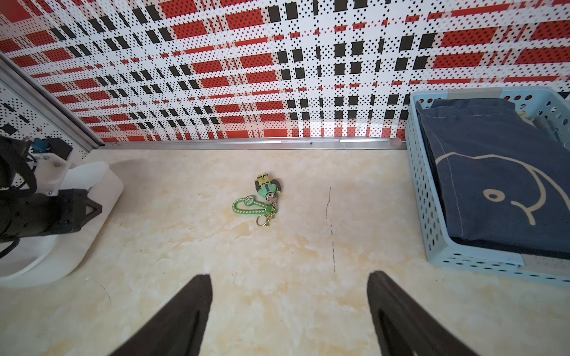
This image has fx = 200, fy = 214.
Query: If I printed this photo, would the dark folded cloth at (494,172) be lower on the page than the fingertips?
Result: No.
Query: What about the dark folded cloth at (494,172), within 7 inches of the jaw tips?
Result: No.
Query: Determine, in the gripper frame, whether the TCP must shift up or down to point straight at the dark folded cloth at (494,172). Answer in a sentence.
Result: For pointing at the dark folded cloth at (494,172), the required vertical shift in the gripper's frame is down.
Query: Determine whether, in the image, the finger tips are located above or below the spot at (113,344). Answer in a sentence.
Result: In the image, the finger tips are above the spot at (113,344).
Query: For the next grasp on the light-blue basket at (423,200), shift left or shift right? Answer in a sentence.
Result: Pretty sure it's right.
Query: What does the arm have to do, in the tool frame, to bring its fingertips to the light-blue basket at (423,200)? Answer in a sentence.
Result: Go 8.3 inches to the right, 3.3 inches down and 7.9 inches forward.
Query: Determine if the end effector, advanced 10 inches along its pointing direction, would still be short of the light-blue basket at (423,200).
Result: No.
